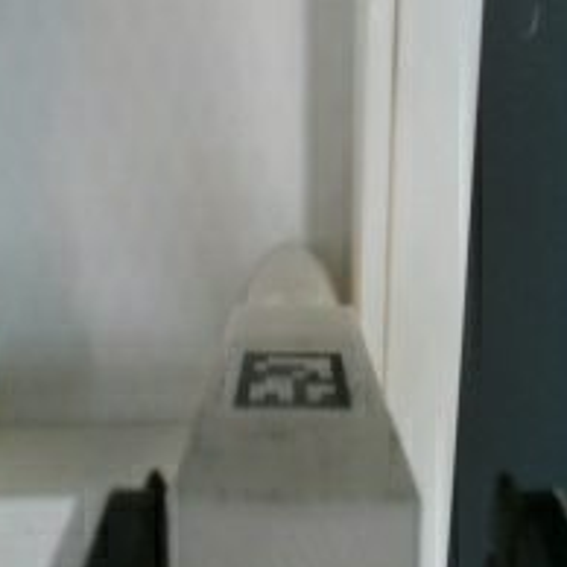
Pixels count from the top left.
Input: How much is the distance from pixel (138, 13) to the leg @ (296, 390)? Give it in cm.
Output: 9.2 cm
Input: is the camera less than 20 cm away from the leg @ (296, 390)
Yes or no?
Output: yes
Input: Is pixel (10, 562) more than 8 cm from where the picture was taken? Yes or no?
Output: yes
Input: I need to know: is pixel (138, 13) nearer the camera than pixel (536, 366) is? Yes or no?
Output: yes
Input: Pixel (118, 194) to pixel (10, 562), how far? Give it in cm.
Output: 7.2 cm
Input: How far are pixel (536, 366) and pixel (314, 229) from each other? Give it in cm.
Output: 8.5 cm
